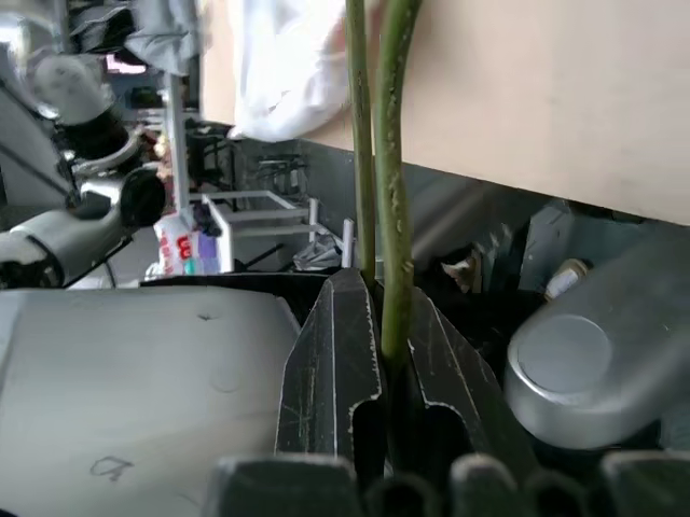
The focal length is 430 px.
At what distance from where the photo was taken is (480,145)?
169 mm

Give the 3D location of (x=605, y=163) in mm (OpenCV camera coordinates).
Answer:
(79, -27, 127)

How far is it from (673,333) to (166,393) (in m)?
0.288

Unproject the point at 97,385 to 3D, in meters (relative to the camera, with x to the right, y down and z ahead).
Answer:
(-0.136, 0.075, 0.236)

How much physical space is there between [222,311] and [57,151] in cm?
25.3

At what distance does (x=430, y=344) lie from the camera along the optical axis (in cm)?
6.6

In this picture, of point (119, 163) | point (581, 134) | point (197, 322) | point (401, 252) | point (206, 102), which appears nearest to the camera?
point (401, 252)

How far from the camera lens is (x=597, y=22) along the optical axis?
12.2 cm

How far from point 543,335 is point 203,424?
0.712 ft

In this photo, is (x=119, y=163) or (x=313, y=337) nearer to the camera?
(x=313, y=337)

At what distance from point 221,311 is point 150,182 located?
0.220 m

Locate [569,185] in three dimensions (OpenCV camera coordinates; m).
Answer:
(0.075, -0.022, 0.138)

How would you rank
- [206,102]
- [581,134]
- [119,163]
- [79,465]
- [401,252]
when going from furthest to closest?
[206,102] → [119,163] → [79,465] → [581,134] → [401,252]

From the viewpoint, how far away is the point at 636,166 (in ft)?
0.391

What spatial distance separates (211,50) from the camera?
2.043 ft

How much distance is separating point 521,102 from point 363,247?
9.8 centimetres

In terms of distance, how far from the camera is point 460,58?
0.170 m

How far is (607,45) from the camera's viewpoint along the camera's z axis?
121 millimetres

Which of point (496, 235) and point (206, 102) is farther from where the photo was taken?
point (206, 102)

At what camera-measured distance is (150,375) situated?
9.74 inches

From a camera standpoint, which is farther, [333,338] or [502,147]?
[502,147]

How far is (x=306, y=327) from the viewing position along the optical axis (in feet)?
0.236

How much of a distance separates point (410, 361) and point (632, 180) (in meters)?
0.100
